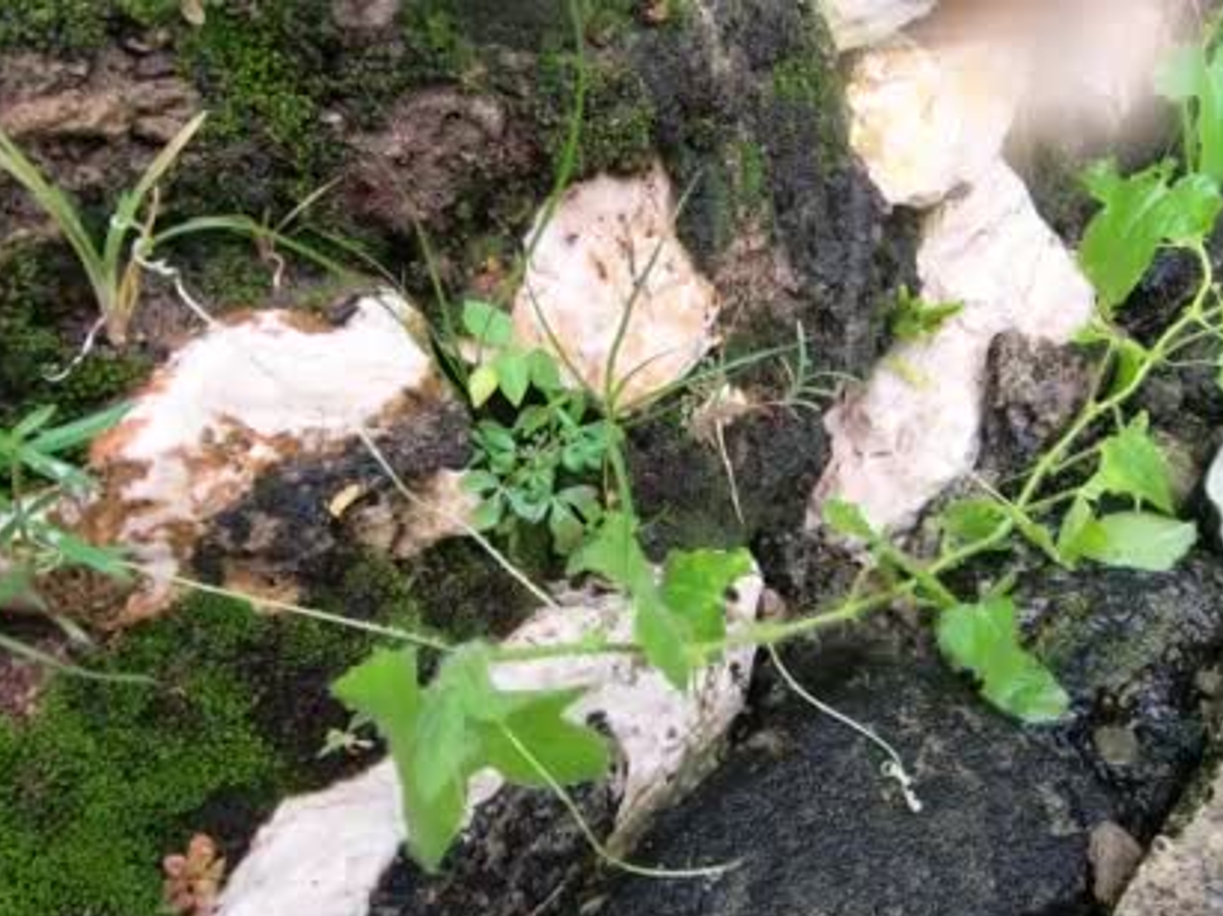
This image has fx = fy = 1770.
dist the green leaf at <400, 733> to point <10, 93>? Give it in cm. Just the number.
21.1
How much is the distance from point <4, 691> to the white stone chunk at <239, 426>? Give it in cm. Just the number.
9.6
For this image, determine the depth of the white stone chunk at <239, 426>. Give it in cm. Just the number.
50.6
